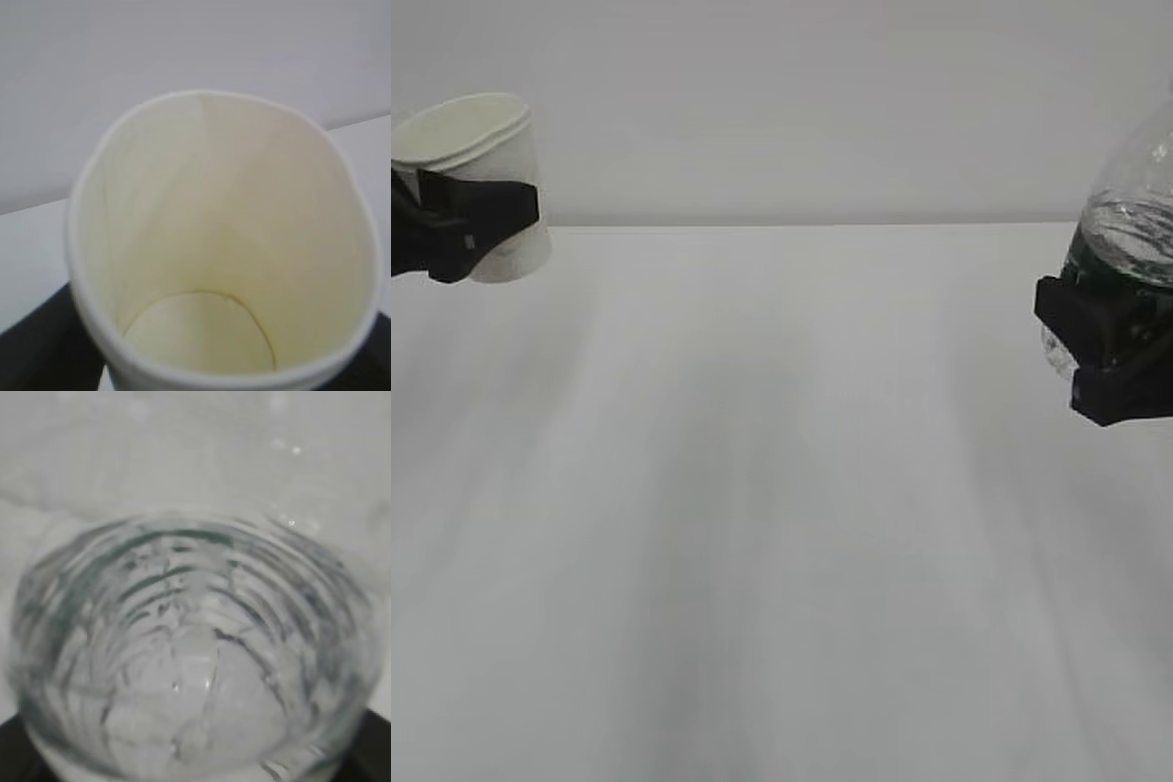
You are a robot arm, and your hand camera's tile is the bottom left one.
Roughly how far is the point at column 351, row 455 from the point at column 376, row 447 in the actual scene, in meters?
Roughly 0.025m in a straight line.
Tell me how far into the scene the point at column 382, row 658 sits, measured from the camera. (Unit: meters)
0.390m, roughly.
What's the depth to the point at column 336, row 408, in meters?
The camera is 0.402m from the point at column 336, row 408.
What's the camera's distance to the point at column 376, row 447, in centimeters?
It's roughly 41.1cm from the lens.
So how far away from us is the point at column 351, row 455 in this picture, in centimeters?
I'd estimate 42.6cm.
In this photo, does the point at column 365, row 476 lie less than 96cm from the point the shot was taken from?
yes
